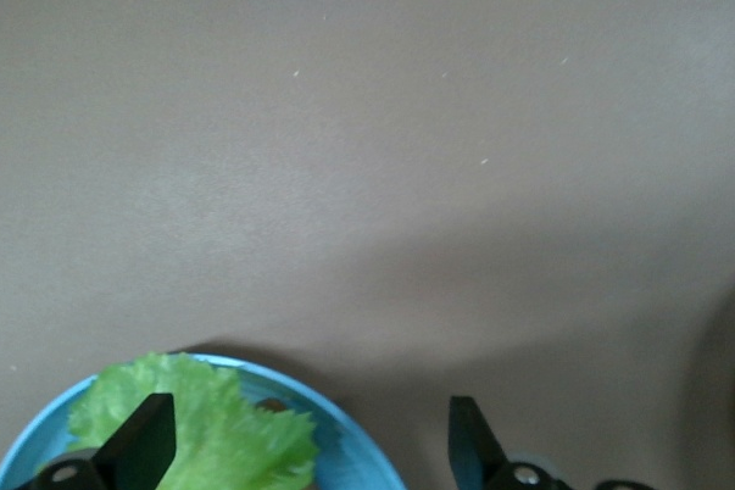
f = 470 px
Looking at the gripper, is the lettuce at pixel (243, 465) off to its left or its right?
Left.

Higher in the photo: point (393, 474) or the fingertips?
The fingertips.

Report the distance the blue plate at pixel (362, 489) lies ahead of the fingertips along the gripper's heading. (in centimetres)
Roughly 3 cm.

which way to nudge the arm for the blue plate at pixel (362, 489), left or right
Right.

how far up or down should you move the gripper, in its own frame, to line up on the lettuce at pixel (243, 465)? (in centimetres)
Down: 3 cm.

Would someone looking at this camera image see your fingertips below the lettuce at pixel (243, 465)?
No.

